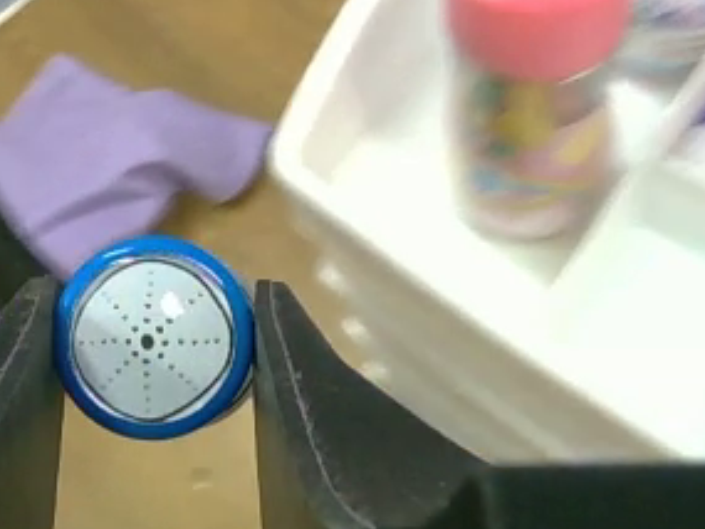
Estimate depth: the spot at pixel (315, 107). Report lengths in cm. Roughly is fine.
31 centimeters
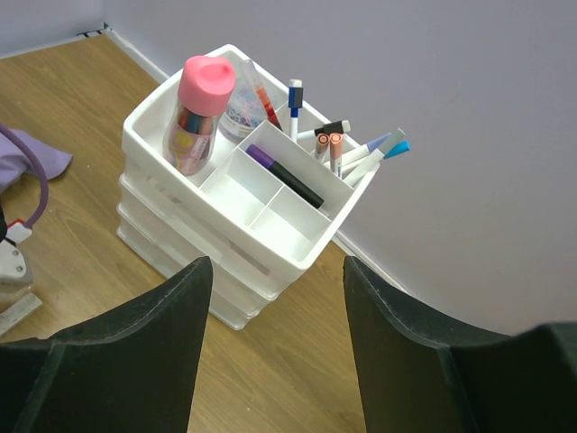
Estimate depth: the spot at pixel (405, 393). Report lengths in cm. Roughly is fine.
7 centimeters
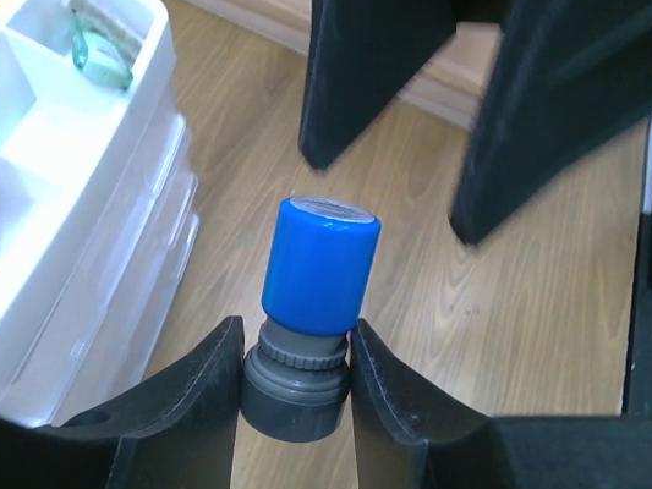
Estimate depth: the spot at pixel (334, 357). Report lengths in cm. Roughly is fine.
13 centimeters
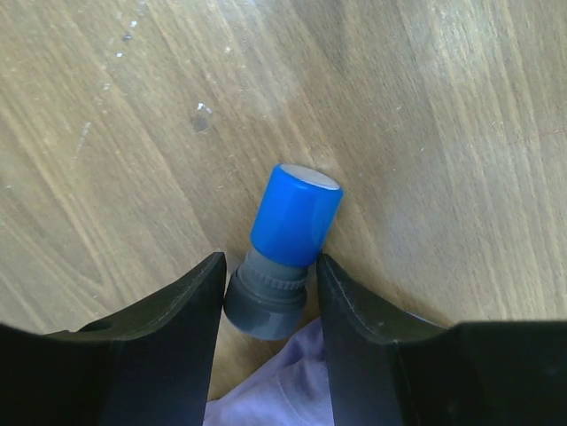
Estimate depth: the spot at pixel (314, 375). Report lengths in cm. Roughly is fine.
13 centimeters
